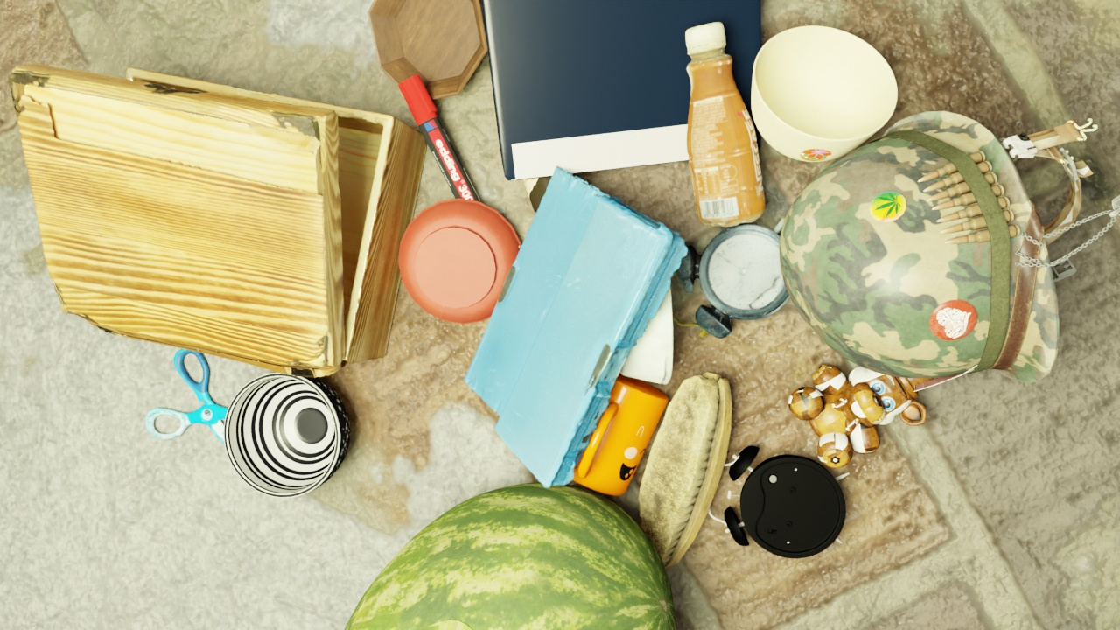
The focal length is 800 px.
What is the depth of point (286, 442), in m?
0.758
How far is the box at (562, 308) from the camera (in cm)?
68.5
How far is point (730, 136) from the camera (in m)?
0.658
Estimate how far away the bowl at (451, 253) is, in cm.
75.8
